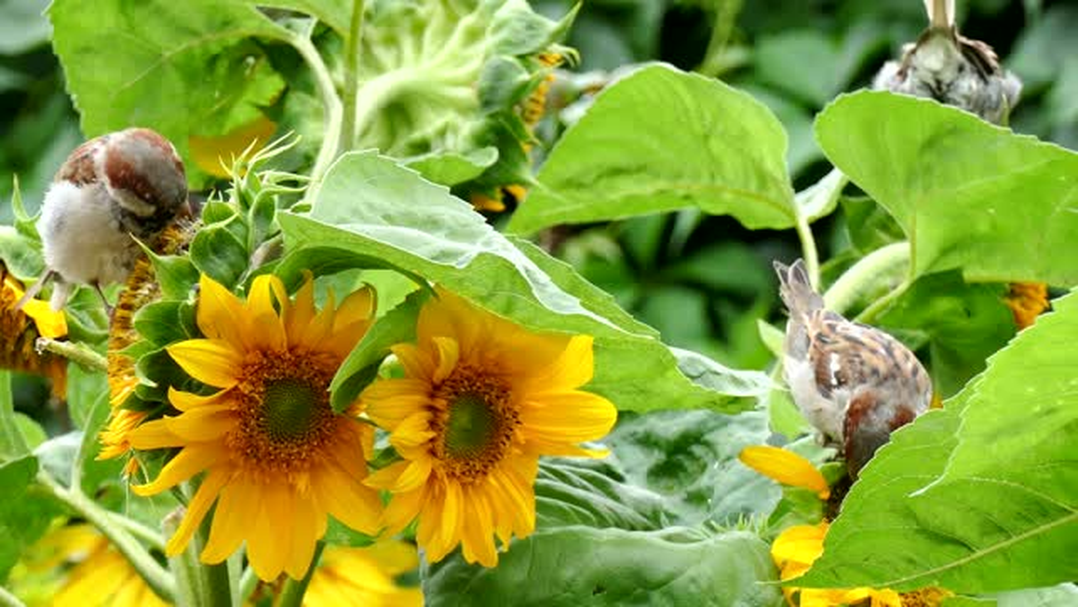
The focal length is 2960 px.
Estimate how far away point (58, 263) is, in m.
1.34
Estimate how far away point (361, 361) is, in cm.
127.0
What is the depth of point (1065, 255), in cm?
152.0
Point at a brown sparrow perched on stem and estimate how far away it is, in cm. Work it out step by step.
Location: (848, 373)
Edge pixels: (775, 262), (890, 437)
Size in pixels = sqrt((890 - 775)^2 + (437 - 262)^2) = 209 px
Physical size: about 9.8 cm
Depth = focal length * physical size / size in pixels = 2960 * 9.8 / 209 = 138.8 cm
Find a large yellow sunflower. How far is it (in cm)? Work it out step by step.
Location: (266, 425)
Edge pixels: (260, 577), (273, 277)
Size in pixels = sqrt((273 - 260)^2 + (577 - 277)^2) = 300 px
Physical size: about 13.1 cm
Depth = focal length * physical size / size in pixels = 2960 * 13.1 / 300 = 129.3 cm
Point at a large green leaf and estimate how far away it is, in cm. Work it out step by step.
Location: (489, 277)
Edge pixels: (320, 189), (741, 405)
Size in pixels = sqrt((741 - 320)^2 + (405 - 189)^2) = 473 px
Physical size: about 19.6 cm
Depth = focal length * physical size / size in pixels = 2960 * 19.6 / 473 = 122.7 cm
